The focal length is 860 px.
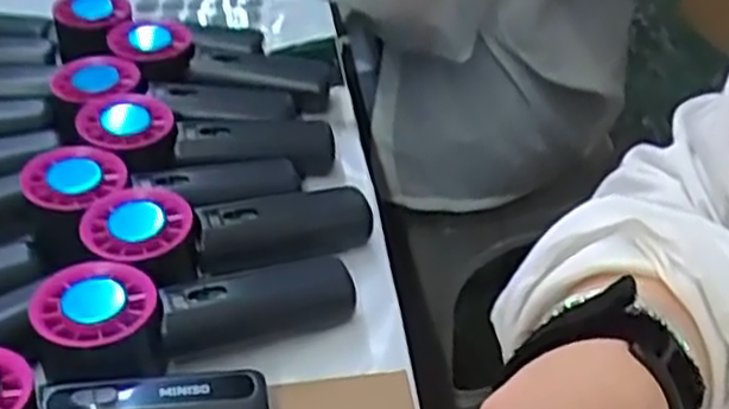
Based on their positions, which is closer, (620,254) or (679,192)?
(620,254)

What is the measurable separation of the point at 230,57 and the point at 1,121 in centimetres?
16.0

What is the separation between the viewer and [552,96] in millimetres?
809

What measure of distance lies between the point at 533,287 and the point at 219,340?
0.563 feet

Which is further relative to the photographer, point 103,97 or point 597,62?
point 597,62

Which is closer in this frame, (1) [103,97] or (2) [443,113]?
(1) [103,97]

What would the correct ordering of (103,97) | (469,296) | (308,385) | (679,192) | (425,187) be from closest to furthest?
1. (679,192)
2. (308,385)
3. (103,97)
4. (425,187)
5. (469,296)

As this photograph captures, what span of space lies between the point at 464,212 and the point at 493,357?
27.9cm

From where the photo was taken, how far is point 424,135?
819 millimetres

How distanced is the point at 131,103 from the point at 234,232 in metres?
0.123

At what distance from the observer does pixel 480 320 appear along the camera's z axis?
1054mm

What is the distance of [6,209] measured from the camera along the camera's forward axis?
0.505 m

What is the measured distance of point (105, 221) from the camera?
17.56 inches

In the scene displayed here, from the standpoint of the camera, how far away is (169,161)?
0.520 m

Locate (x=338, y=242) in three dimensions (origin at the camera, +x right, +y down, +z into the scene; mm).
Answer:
(-15, 22, 496)

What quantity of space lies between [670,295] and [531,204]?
646 millimetres

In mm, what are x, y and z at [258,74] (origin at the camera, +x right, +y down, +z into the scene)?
(-75, -92, 600)

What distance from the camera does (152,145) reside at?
513mm

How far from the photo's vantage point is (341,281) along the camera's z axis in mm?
457

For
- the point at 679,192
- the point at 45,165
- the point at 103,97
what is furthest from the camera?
the point at 103,97

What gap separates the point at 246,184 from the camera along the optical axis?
49.6cm

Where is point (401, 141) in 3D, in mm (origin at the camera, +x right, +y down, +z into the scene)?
(36, -60, 824)

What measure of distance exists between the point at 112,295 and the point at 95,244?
0.041m
